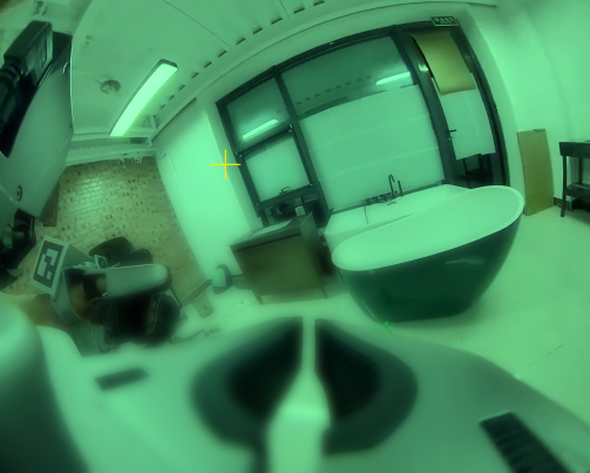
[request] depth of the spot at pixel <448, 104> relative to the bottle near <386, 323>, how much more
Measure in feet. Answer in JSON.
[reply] {"estimate_ft": 1.6}
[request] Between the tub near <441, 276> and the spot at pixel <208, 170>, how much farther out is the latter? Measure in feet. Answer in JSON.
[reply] {"estimate_ft": 4.8}
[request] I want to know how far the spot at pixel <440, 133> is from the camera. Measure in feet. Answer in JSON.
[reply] {"estimate_ft": 4.7}
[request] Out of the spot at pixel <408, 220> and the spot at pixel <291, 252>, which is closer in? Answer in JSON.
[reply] {"estimate": "spot at pixel <408, 220>"}
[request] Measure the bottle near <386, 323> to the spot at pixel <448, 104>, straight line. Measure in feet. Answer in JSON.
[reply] {"estimate_ft": 7.8}
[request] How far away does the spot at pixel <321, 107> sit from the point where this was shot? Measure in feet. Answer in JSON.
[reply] {"estimate_ft": 5.9}
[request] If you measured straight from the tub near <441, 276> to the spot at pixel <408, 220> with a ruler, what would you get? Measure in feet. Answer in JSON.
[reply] {"estimate_ft": 1.9}
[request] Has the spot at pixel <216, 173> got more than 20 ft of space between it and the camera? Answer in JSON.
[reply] {"estimate": false}
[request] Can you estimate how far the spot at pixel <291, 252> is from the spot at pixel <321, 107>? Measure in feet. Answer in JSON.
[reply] {"estimate_ft": 5.7}
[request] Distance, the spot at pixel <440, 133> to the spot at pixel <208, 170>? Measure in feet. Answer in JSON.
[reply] {"estimate_ft": 9.4}
